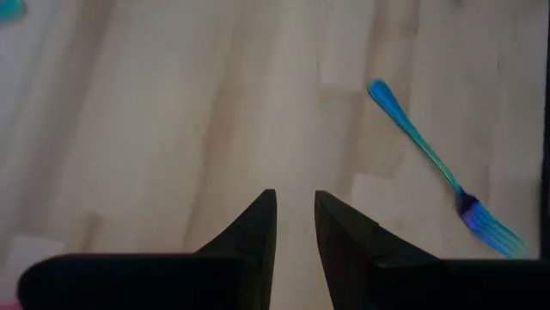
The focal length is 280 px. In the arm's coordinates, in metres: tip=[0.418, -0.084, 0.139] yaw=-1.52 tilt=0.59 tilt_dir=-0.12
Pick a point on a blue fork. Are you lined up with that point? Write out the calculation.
Blue fork: pixel (479, 220)
Spot straight below the gripper: (270, 215)
Error right in the picture: about 0.202 m
Error up in the picture: about -0.004 m
Picture right, in the arm's axes = (cos(yaw), sin(yaw)) = (cos(-1.52), sin(-1.52)) = (0.051, -0.999)
Picture up, in the arm's axes = (-sin(yaw), cos(yaw)) = (0.999, 0.051)
Move = error right * picture right + error up * picture up = 0.202 * (0.051, -0.999) + (-0.004) * (0.999, 0.051) = (0.006, -0.202) m
Target = tip + move = (0.418, -0.084) + (0.006, -0.202) = (0.424, -0.286) m
Distance to move = sqrt(0.006^2 + (-0.202)^2) = 0.202 m
Lined up (within 0.02 m)? 0.202 >= 0.02, so no
